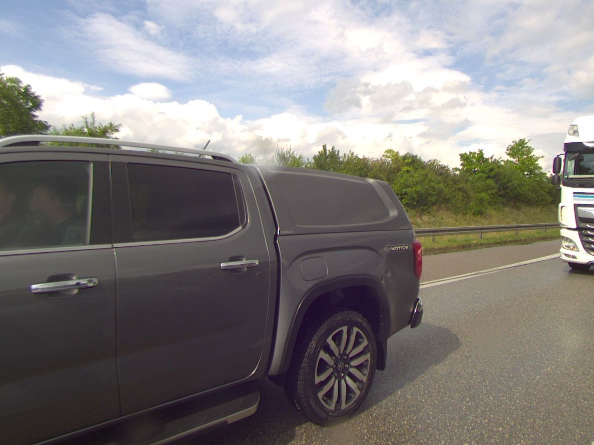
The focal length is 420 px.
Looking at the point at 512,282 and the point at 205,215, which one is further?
the point at 512,282

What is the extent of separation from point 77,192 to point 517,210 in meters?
41.6

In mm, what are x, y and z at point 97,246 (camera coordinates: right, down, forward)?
(-931, 105, 1987)

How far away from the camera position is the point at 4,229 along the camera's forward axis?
2.80m

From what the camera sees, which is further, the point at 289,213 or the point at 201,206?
the point at 289,213

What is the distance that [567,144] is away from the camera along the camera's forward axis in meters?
9.92

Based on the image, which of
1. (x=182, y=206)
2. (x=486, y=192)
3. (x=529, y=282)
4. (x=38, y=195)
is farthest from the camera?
(x=486, y=192)

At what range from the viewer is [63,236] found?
7.29 feet

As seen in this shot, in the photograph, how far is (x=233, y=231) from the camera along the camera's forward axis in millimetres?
2699

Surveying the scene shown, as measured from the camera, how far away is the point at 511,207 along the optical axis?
124ft

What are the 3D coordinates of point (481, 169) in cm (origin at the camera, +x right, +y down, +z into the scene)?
(1683, -469, 3753)

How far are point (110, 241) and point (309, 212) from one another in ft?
4.51

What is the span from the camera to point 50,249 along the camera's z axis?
189cm

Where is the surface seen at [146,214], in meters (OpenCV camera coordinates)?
(-0.80, -0.04, 2.25)

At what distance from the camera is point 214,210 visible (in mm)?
2522

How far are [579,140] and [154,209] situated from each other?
35.2 feet

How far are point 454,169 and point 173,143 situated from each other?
110 ft

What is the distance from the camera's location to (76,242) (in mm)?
1994

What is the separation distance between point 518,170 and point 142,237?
41.8 m

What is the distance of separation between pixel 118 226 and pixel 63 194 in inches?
17.2

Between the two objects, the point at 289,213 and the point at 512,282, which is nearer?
the point at 289,213

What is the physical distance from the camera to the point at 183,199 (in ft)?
7.54

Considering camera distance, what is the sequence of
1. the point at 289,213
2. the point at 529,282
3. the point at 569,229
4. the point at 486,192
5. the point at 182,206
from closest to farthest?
the point at 182,206 < the point at 289,213 < the point at 529,282 < the point at 569,229 < the point at 486,192
